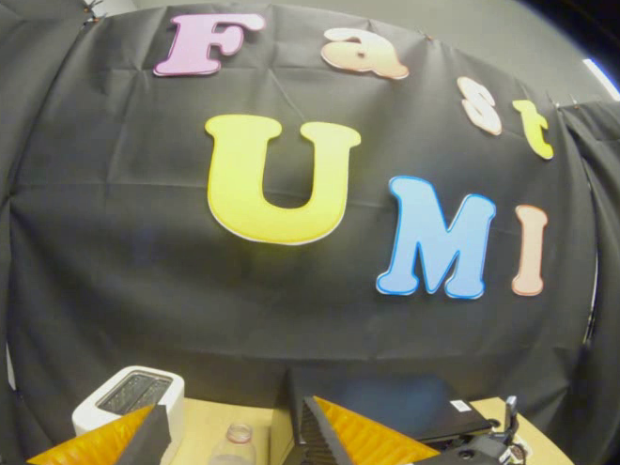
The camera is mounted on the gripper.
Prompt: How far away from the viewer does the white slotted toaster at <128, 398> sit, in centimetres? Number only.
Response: 33.1

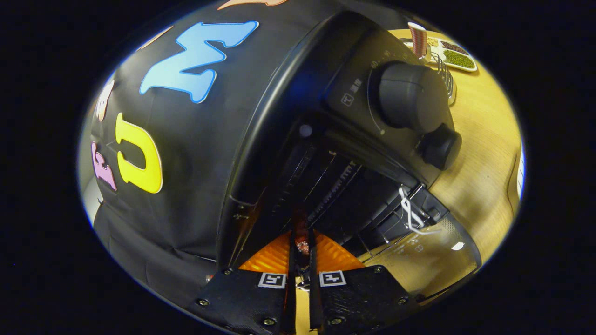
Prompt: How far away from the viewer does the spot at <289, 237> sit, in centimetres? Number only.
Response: 10.2

